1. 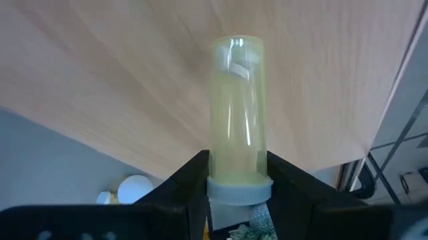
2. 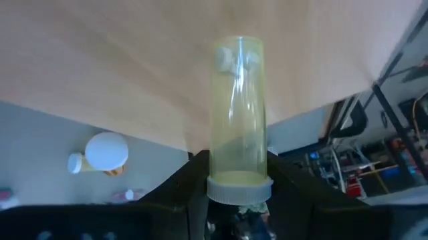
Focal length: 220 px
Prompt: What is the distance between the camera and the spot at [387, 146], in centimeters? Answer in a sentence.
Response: The spot at [387, 146] sits about 372.6 centimeters away.

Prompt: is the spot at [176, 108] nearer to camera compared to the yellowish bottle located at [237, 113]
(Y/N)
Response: N

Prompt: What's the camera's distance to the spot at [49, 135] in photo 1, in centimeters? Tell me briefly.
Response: 20.1 centimeters from the camera.

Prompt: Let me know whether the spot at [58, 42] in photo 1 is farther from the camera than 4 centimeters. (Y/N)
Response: Y

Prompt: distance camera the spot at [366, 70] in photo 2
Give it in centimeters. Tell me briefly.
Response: Roughly 16.4 centimeters.

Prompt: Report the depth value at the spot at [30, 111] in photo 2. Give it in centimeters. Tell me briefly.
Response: About 18.3 centimeters from the camera.

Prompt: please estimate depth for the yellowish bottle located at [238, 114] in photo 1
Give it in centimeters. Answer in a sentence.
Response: The depth is 8.3 centimeters.

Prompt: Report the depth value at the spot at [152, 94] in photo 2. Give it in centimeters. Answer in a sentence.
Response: The spot at [152, 94] in photo 2 sits about 12.6 centimeters away.

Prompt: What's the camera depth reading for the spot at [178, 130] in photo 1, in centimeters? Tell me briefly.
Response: Looks like 14.6 centimeters.

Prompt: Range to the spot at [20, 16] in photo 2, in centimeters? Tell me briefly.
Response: Around 6.8 centimeters.

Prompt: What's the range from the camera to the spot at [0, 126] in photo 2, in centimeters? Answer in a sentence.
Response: That's 19.3 centimeters.

